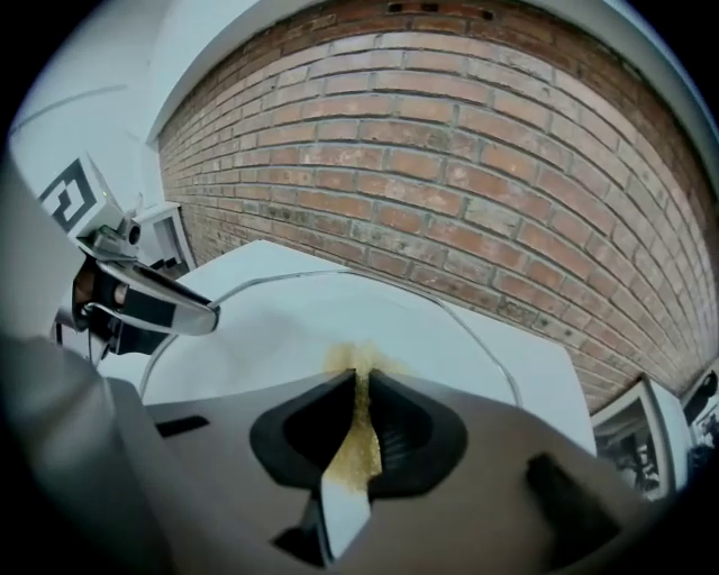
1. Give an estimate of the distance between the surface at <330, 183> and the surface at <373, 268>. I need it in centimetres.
25.0 cm.
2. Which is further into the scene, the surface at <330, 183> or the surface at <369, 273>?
The surface at <369, 273>.
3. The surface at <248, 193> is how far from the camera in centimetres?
51.7 cm.
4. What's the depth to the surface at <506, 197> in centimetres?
25.1 cm.
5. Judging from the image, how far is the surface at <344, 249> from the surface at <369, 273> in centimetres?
9.6 cm.
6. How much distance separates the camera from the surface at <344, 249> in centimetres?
47.0 cm.
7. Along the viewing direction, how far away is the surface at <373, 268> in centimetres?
46.2 cm.
